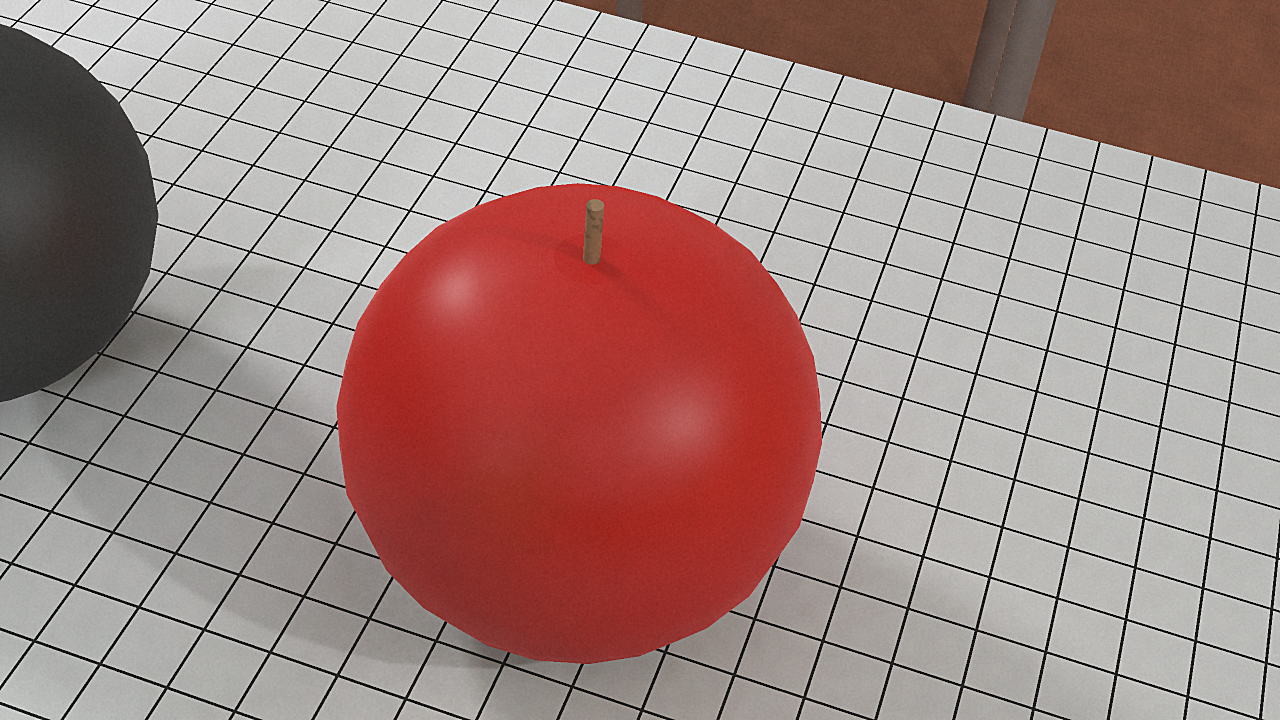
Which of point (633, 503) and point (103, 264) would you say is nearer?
point (633, 503)

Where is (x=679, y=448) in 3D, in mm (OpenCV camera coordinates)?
(5, 12, 240)

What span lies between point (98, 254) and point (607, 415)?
10.0 centimetres

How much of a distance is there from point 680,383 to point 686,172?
0.139 m

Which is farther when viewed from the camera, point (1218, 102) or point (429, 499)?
point (1218, 102)

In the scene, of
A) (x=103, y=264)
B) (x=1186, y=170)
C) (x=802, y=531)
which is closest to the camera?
(x=103, y=264)

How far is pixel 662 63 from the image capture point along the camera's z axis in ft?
1.309

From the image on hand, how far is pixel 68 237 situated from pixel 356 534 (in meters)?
0.069

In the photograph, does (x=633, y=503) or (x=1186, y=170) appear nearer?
(x=633, y=503)

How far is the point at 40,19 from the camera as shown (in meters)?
0.394

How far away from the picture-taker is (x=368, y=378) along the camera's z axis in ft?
0.829

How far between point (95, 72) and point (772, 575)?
0.194 meters

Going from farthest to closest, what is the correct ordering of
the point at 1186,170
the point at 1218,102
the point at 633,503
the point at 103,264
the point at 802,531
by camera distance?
the point at 1218,102
the point at 1186,170
the point at 802,531
the point at 103,264
the point at 633,503

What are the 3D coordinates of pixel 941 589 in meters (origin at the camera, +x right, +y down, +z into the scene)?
(0.052, 0.040, 0.299)

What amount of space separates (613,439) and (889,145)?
16.9cm

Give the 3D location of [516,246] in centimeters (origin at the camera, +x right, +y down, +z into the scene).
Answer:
(-1.8, -1.6, 25.1)

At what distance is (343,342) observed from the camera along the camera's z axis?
0.330 m

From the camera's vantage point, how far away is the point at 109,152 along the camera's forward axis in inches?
11.31

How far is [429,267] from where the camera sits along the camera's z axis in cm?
25.4

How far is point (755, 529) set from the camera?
0.251 m

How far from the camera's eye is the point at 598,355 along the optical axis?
239 millimetres

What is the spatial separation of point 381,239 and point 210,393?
5.2cm

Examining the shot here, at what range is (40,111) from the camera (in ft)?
0.913
